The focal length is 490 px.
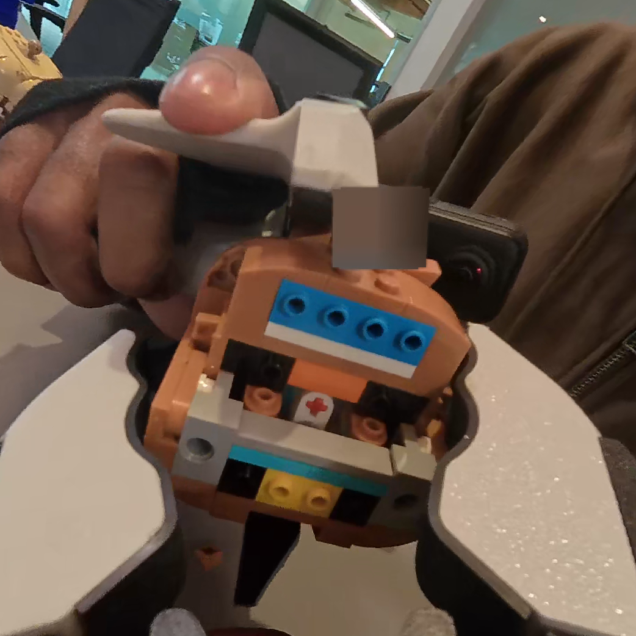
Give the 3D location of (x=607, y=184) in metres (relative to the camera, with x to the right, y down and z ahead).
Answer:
(0.157, -0.071, 0.280)

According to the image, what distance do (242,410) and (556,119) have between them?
294 mm

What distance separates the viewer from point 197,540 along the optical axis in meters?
0.193

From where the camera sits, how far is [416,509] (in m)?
0.102

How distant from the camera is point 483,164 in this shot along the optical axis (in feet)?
1.126

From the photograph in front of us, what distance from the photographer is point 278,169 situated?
0.108 meters

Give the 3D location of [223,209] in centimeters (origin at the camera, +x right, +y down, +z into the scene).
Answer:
(-2.8, -3.1, 14.8)

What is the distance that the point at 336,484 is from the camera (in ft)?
0.324

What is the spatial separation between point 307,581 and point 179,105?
191 millimetres

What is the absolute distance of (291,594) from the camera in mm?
195

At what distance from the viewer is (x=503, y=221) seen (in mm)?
213

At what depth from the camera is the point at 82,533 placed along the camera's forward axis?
0.067 meters

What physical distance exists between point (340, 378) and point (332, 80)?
95.1 centimetres

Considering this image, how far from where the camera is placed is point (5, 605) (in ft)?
0.189

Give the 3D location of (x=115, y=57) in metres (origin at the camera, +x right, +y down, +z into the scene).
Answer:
(-0.384, -0.483, 0.968)
